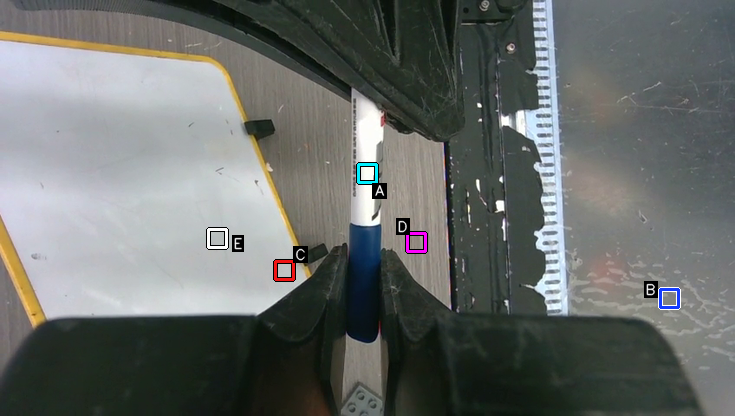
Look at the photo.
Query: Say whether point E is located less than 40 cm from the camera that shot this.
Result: yep
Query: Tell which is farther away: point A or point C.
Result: point C
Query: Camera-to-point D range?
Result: 41.3 cm
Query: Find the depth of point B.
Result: 42.7 cm
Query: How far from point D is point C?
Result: 14.5 cm
